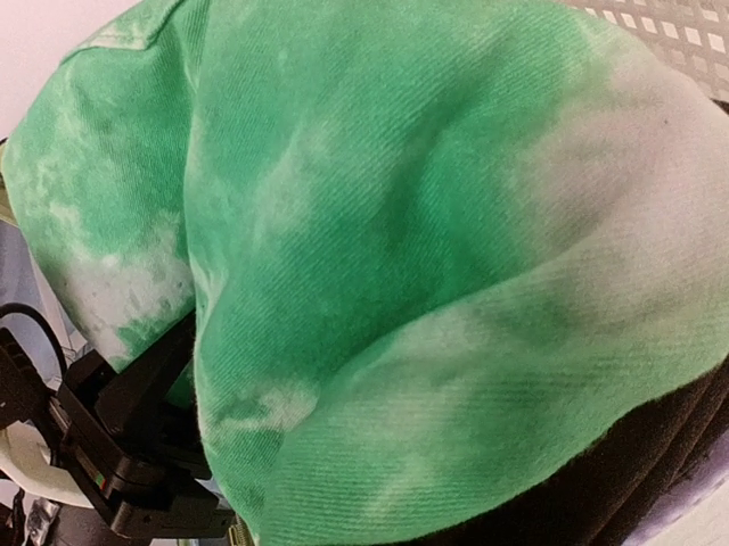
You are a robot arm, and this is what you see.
Looking at this photo, what's the depth of the garment seen at x=399, y=228, in cm? Digits only.
Answer:
6.7
how far between the surface at x=442, y=292 and the surface at x=147, y=332
Report lengths in cm. Digits only.
Answer:
11.7
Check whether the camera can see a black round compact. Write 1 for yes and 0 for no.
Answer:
0
